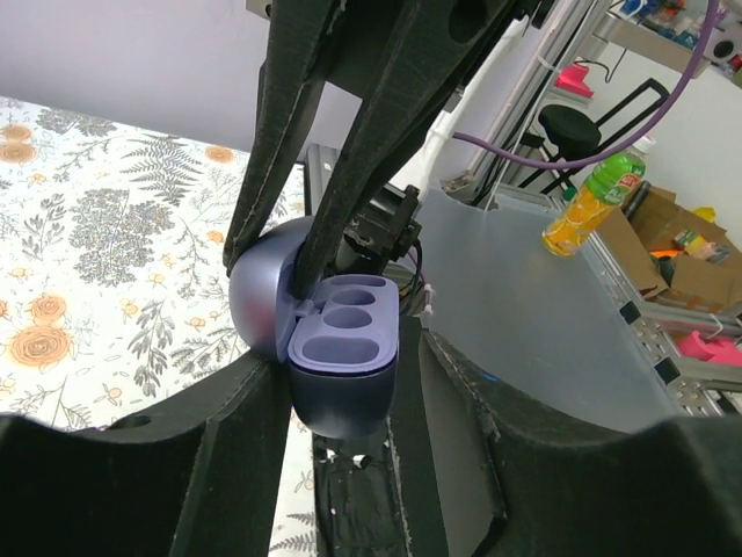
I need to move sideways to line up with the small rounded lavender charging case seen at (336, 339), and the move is 0.005 metres left.
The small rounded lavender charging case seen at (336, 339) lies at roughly 0.113 metres from the camera.
